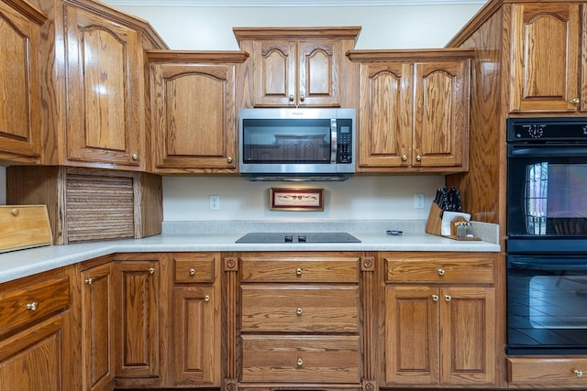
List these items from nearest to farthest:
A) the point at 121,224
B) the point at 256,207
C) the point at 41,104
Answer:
the point at 41,104
the point at 121,224
the point at 256,207

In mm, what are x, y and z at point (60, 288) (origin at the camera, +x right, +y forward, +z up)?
(-1039, 1367, -416)

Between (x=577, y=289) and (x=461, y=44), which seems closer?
(x=577, y=289)

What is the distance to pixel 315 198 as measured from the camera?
2.33 m

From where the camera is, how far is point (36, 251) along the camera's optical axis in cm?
153

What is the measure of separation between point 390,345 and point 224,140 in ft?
5.18

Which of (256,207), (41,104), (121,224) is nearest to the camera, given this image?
(41,104)

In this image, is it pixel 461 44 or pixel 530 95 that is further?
pixel 461 44

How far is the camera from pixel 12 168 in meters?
1.73

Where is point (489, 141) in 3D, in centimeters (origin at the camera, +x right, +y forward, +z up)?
(113, 178, 31)

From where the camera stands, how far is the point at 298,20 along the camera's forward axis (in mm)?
2412

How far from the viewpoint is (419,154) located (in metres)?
2.00

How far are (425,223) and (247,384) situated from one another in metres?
1.63

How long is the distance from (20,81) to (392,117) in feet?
6.71

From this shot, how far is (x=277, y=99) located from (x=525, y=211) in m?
1.58

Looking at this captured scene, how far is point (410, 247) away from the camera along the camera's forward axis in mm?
1709

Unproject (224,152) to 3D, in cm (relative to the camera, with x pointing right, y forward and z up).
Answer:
(-45, 201, 28)

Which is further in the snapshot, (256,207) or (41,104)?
(256,207)

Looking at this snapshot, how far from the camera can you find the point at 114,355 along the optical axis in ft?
5.57

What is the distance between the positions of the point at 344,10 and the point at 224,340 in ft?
8.20

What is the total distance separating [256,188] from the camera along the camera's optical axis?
2375 mm

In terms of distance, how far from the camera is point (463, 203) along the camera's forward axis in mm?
2094

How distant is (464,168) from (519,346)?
3.46 ft
